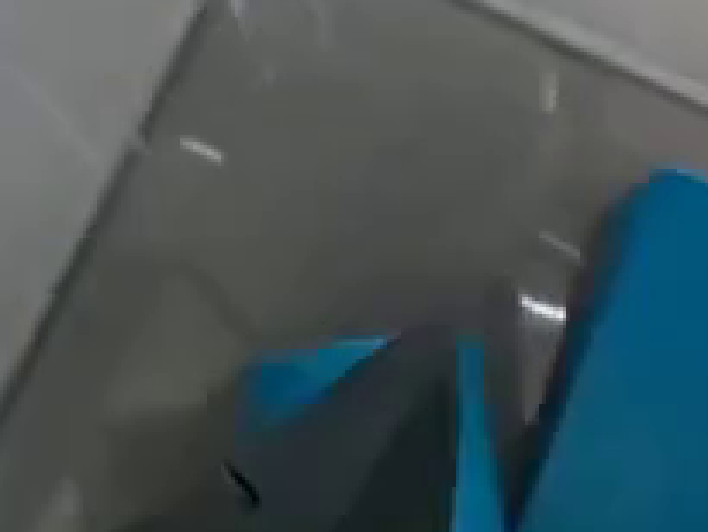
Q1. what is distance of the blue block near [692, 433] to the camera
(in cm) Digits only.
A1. 14.8

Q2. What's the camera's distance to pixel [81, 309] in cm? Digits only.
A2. 17.8

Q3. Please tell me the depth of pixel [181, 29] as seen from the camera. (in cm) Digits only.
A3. 18.2

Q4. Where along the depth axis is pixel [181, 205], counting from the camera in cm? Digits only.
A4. 17.9

